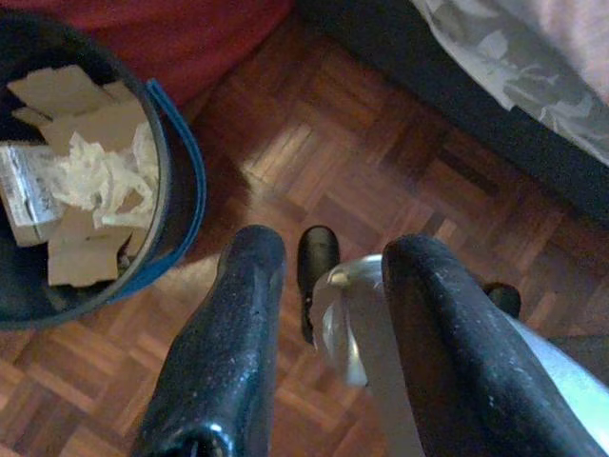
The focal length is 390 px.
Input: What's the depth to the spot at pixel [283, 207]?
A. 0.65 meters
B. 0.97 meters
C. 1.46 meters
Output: A
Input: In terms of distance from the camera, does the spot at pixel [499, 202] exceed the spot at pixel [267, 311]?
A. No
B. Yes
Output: B
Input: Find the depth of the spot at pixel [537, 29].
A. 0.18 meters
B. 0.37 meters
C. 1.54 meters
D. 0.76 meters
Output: B
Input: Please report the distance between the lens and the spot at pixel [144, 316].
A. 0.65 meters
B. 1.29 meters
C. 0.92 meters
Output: A
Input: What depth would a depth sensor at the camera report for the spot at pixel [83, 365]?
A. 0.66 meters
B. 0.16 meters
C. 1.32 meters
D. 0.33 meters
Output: A
